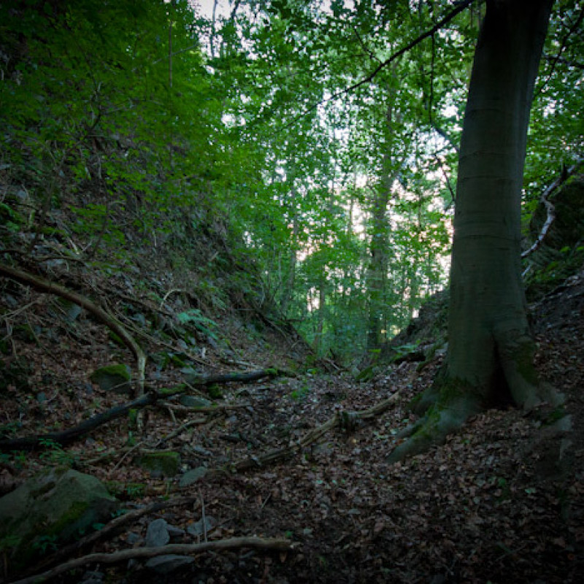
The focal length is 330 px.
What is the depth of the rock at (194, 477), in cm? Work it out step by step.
Endpoints: (178, 483), (207, 469)
True size: about 32.5 cm
Size in the image = sqrt((207 - 178)^2 + (483 - 469)^2) = 32 px
Distance from the camera = focal length * true size / size in the image = 330 * 32.5 / 32 = 335.2 cm
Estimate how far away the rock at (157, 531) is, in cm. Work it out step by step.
Endpoints: (157, 519), (157, 546)
True size: about 20.4 cm
Size in the image = 546 - 519 = 27 px
Distance from the camera = focal length * true size / size in the image = 330 * 20.4 / 27 = 249.3 cm
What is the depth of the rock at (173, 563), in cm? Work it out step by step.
Endpoints: (145, 565), (194, 560)
True size: about 32.0 cm
Size in the image = sqrt((194 - 145)^2 + (565 - 560)^2) = 49 px
Distance from the camera = focal length * true size / size in the image = 330 * 32.0 / 49 = 215.5 cm
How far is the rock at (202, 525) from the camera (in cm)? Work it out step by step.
Endpoints: (188, 533), (213, 518)
True size: about 22.7 cm
Size in the image = sqrt((213 - 188)^2 + (533 - 518)^2) = 29 px
Distance from the camera = focal length * true size / size in the image = 330 * 22.7 / 29 = 258.3 cm
